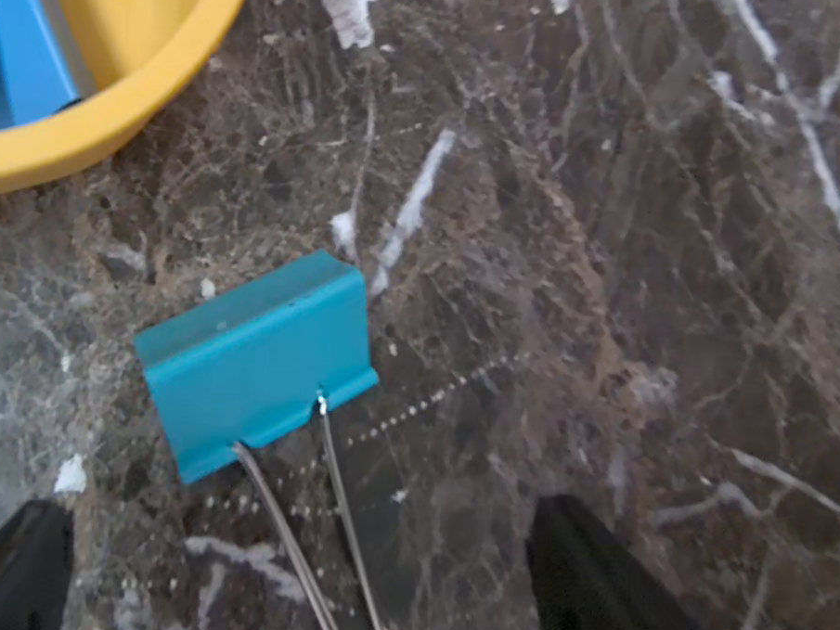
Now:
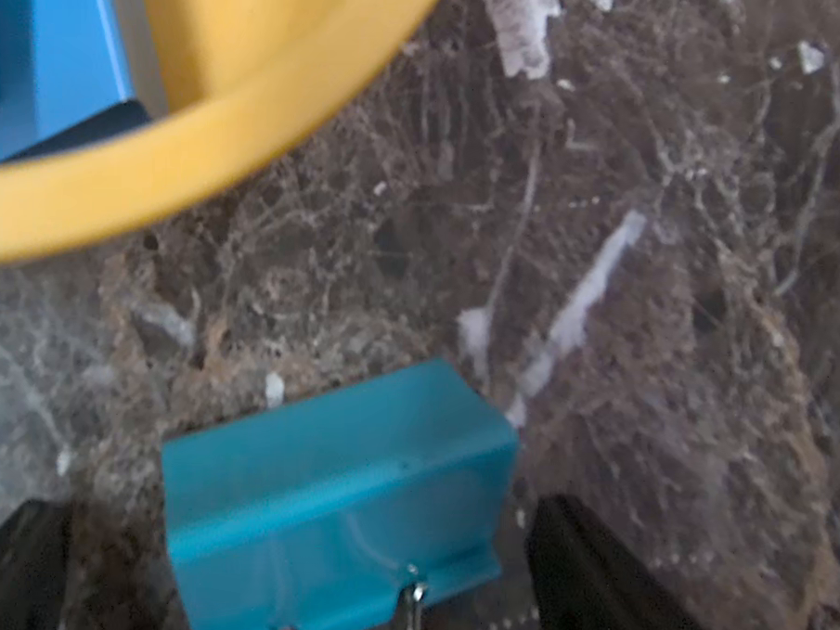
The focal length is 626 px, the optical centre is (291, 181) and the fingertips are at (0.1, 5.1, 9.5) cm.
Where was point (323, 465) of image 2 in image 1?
[246, 313]
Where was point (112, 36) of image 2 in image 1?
[58, 57]
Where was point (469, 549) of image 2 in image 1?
[355, 370]
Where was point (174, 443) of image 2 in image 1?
[141, 334]
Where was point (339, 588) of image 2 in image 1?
[269, 409]
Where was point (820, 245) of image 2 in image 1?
[581, 132]
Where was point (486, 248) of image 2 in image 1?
[345, 170]
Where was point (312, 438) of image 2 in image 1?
[237, 302]
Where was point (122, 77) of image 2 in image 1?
[69, 84]
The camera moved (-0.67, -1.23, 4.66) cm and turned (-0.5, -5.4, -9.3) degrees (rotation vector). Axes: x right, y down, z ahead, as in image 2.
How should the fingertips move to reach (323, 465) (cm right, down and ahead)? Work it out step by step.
In image 1: (246, 313)
Lens distortion: small
With the camera's turn undone = (246, 313) rotated by (0.5, 5.4, 9.3) degrees = (285, 303)
Parallax in y = 303 - 465 = -162 px
Pixels from centre = 303 - 181 = 122 px
Depth = (focal length × move down - pixels from centre × move ahead) / parallax = (626 × (-1.23) - 122 × 4.66) / (-162) = (-769.98 - 568.52) / (-162) = -1338.5 / (-162) = 8.3 cm
Right of the camera ≈ 0.4 cm
Down from the camera ≈ 3.5 cm
Offset = (right, down, depth) - fingertips = (0.4, 3.5, 8.3) - (0.1, 5.1, 9.5) = (0.3, -1.6, -1.2) cm
Between the fingers? no
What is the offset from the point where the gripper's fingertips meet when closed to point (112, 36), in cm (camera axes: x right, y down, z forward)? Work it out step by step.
In image 1: (58, 57)
Lens distortion: small, but non-square pixels can throw off triangulation
Estimated depth ≈ 8.6 cm
Right of the camera = (x - centre x) × depth / focal length = (112 - 291) × 8.6 / 626 = -2.5 cm
Down from the camera = (y - centre y) × depth / focal length = (36 - 181) × 8.6 / 626 = -2.0 cm
Offset = (right, down, depth) - fingertips = (-2.5, -2.0, 8.6) - (0.1, 5.1, 9.5) = (-2.6, -7.1, -0.9) cm
Between the fingers? no
